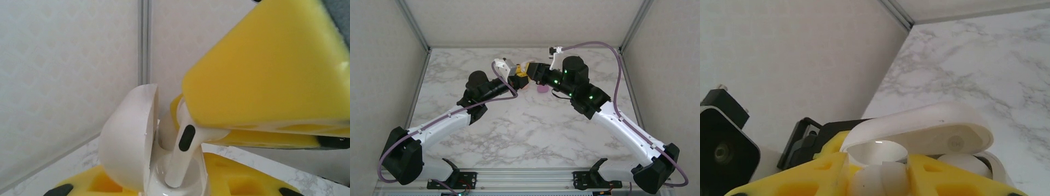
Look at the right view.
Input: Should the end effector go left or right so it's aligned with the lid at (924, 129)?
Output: right
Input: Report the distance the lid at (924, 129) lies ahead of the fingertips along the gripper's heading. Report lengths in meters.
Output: 0.005
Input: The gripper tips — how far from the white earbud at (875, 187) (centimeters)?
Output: 1.1
